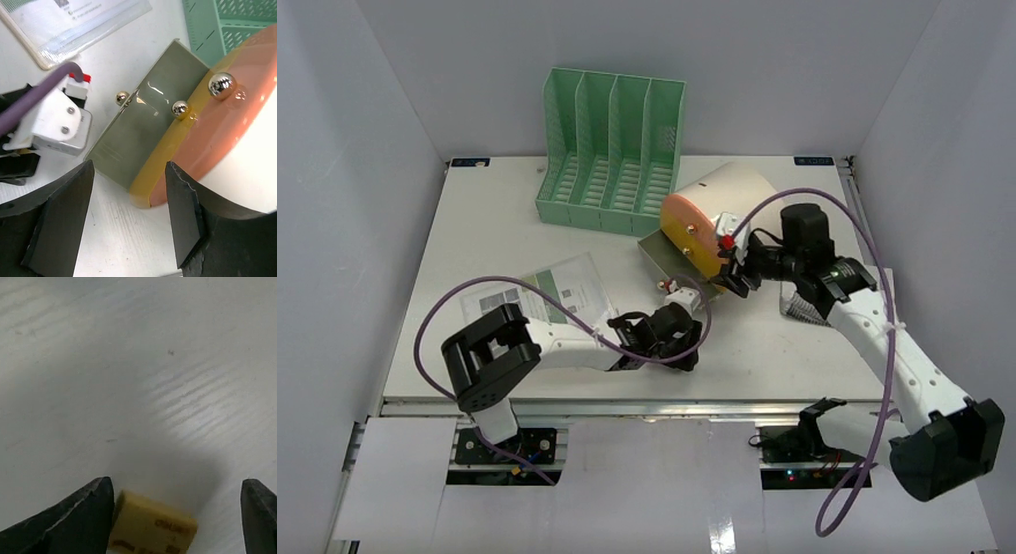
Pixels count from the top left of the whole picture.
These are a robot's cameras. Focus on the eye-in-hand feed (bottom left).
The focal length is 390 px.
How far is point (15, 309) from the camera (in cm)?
13.0
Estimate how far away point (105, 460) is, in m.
0.150
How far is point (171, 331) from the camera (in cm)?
14.7
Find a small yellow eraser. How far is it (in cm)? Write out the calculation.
Pixel: (153, 529)
Opposite edges: (114, 518), (190, 545)
Size in pixels = sqrt((190 - 114)**2 + (545 - 518)**2) = 81 px
Physical size ~ 3.3 cm
Distance = focal length * physical size / size in pixels = 390 * 3.3 / 81 = 15.9 cm
